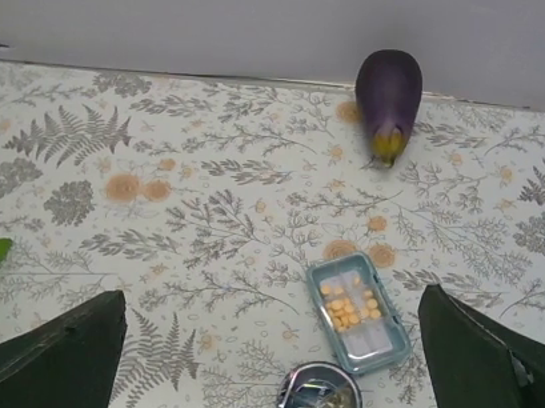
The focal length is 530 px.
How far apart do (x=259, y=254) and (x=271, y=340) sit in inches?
3.75

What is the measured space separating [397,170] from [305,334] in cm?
22.5

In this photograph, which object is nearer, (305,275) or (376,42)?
(305,275)

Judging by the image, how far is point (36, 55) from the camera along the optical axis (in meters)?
0.737

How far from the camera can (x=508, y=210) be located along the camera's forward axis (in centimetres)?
57.0

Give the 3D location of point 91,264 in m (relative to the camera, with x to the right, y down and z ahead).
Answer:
(-0.190, 0.064, 0.548)

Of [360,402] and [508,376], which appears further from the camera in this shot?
[360,402]

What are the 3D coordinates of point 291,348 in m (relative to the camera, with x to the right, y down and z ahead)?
(0.018, 0.138, 0.491)

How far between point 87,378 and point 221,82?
611 millimetres

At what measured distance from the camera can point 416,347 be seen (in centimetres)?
48.5

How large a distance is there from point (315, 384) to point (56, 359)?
1.273 feet

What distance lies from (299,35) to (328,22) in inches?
1.61

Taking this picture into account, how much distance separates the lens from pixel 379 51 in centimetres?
63.3

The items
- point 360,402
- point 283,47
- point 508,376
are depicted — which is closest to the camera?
point 508,376

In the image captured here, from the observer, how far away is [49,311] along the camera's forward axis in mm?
521

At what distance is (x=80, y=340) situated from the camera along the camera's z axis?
11.4cm

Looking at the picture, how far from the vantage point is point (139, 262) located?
54.8 centimetres

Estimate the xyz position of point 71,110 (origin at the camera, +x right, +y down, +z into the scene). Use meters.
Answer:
(-0.256, -0.119, 0.674)

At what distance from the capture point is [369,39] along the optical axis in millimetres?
633

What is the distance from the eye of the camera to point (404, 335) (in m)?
0.478

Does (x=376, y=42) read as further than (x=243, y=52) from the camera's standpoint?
No

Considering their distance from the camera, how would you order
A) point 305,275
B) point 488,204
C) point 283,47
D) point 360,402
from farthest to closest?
point 283,47 > point 488,204 > point 305,275 > point 360,402

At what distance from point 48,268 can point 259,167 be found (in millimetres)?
254
